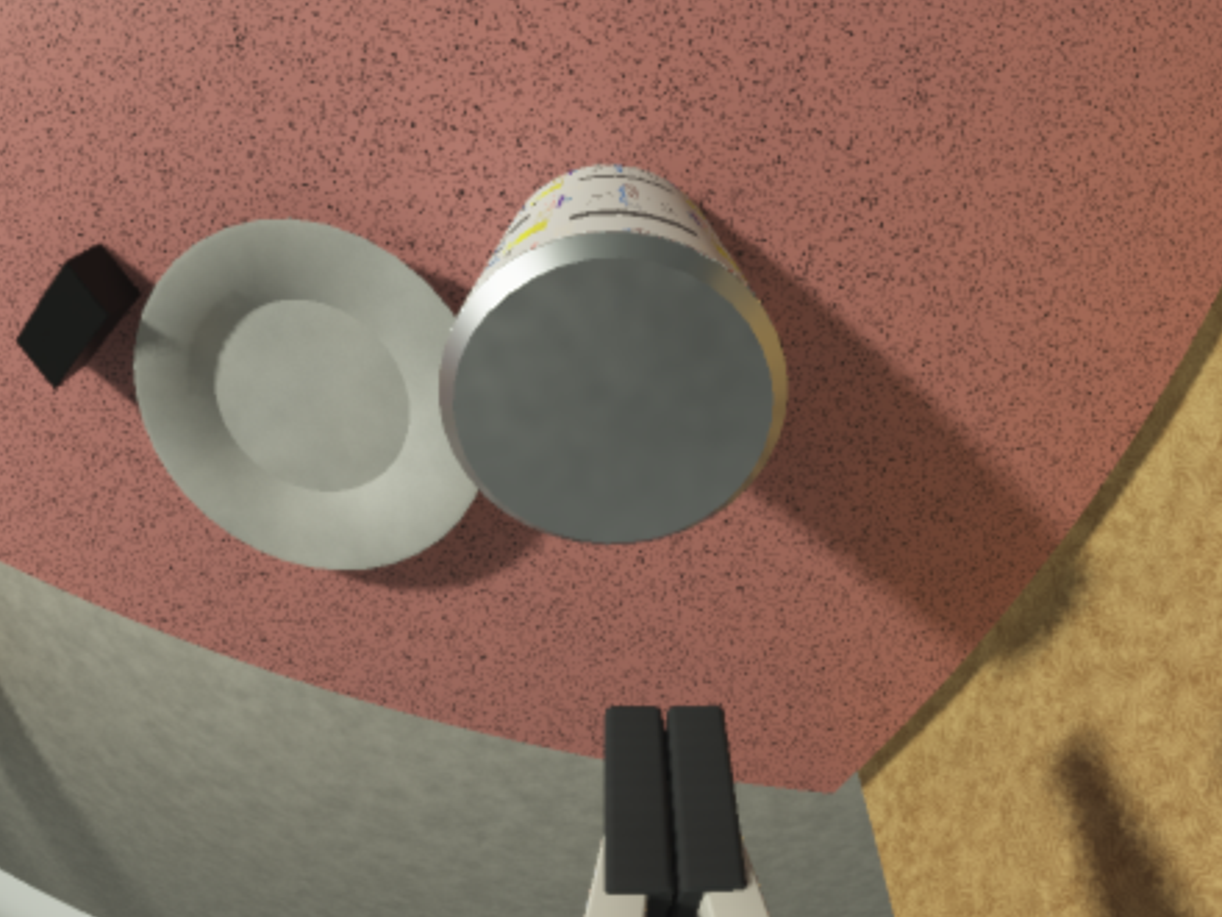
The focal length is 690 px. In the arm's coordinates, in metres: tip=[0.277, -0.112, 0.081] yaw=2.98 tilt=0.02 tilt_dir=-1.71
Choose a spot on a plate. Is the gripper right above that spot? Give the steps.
Plate: at (301, 393)
Where the gripper would land: (645, 526)
Error right in the image ~ -0.129 m
Error up in the image ~ -0.018 m (measured parallel to the ground, though from here the point appears above the landing spot)
Image right, in the arm's axes = (cos(yaw), sin(yaw)) = (cos(2.98), sin(2.98)) = (-0.987, 0.161)
Image up, in the arm's axes = (-sin(yaw), cos(yaw)) = (-0.161, -0.987)
Move = error right * image right + error up * image up = -0.129 * (-0.987, 0.161) + (-0.018) * (-0.161, -0.987) = (0.130, -0.003) m
New position = tip + move = (0.277, -0.112) + (0.130, -0.003) = (0.407, -0.115) m
Distance to move = sqrt(0.130**2 + (-0.003)**2) = 0.130 m
Lined up (within 0.02 m)? 0.130 >= 0.02, so no
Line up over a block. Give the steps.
Block: at (76, 315)
Where the gripper would land: (645, 526)
Error right in the image ~ -0.216 m
Error up in the image ~ 0.030 m
Image right, in the arm's axes = (cos(yaw), sin(yaw)) = (cos(2.98), sin(2.98)) = (-0.987, 0.161)
Image up, in the arm's axes = (-sin(yaw), cos(yaw)) = (-0.161, -0.987)
Move = error right * image right + error up * image up = -0.216 * (-0.987, 0.161) + 0.030 * (-0.161, -0.987) = (0.208, -0.064) m
New position = tip + move = (0.277, -0.112) + (0.208, -0.064) = (0.485, -0.176) m
Distance to move = sqrt(0.208**2 + (-0.064)**2) = 0.218 m
Lined up already (within 0.02 m)? 0.218 >= 0.02, so no
